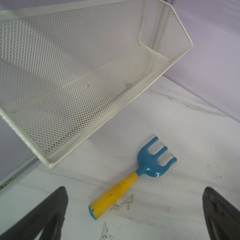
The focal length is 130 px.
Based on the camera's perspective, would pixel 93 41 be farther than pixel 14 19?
Yes

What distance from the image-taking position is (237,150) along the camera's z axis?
346 millimetres

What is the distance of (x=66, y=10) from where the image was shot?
0.609 ft

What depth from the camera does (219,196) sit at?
0.08 metres

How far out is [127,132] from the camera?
35.2 centimetres

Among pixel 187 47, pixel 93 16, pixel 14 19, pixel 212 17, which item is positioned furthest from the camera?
pixel 212 17

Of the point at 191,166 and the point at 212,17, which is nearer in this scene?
the point at 191,166

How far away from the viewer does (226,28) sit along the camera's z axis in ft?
1.11

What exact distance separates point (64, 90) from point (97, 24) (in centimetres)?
11.8

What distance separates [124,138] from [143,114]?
0.10m

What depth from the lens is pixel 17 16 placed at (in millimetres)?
154

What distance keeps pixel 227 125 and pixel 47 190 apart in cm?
50.7

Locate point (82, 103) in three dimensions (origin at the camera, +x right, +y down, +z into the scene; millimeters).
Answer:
(-57, -24, 221)

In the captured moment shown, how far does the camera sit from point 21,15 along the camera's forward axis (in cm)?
15.6

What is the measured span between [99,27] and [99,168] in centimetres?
25.3

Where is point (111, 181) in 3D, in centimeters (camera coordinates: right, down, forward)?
(-1.6, 11.8, 28.1)

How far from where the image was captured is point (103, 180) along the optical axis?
0.927 ft
